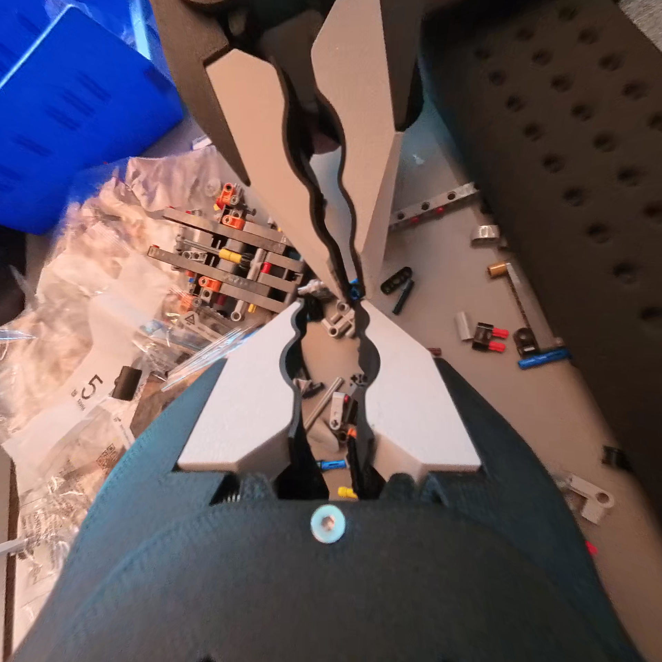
A string stretched from the spot at pixel [229, 435] to the spot at pixel [582, 457] would measure 169 mm.
Seen from the camera, of the spot at pixel [182, 327] and the spot at pixel [582, 457] the further one is the spot at pixel [182, 327].
Taking depth into account, the spot at pixel [259, 444] and the spot at pixel [354, 42] are 127 mm apart.
Of the two, the spot at pixel [412, 227] and the spot at pixel [354, 42], the one nearest the camera is the spot at pixel [354, 42].
